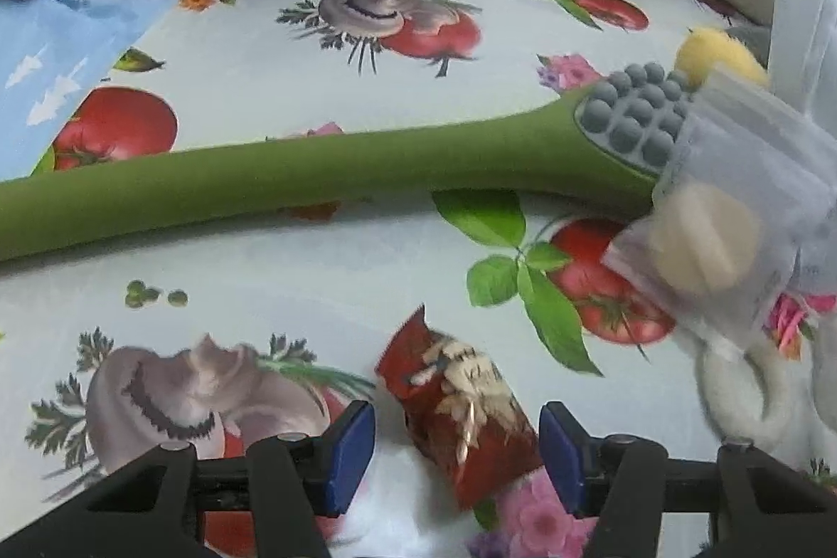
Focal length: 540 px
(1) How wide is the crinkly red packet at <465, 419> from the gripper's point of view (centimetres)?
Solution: ~3.4 centimetres
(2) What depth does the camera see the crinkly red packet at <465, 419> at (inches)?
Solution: ~6.2 inches
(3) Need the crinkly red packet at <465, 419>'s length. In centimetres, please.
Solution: ~6.3 centimetres
